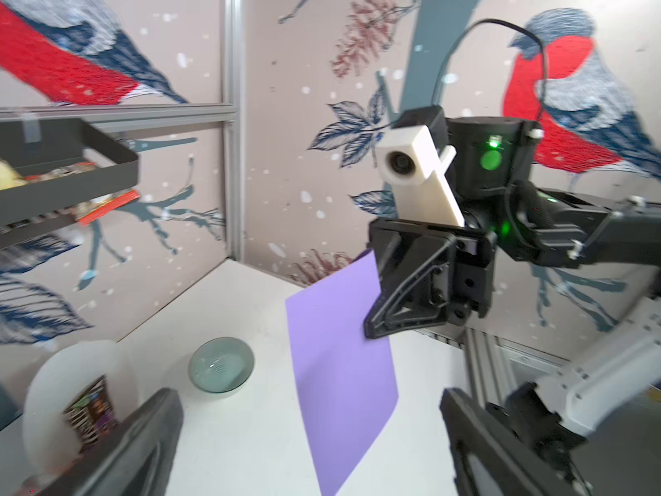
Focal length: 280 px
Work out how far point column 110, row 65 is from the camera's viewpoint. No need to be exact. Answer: 445 mm
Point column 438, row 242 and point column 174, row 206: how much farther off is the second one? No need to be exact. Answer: 476 mm
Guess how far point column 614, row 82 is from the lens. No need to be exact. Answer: 514 mm
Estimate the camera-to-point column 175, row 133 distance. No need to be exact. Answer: 616 mm
